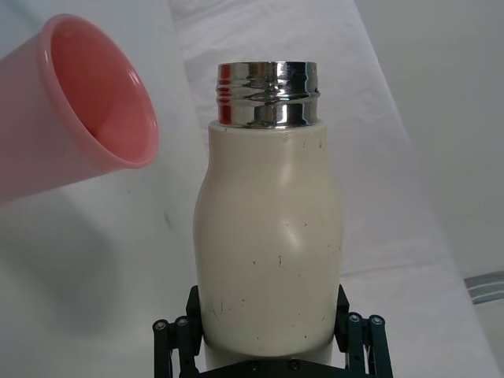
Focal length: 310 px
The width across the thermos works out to six centimetres.
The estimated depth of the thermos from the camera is eleven centimetres.
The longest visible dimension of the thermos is twelve centimetres.
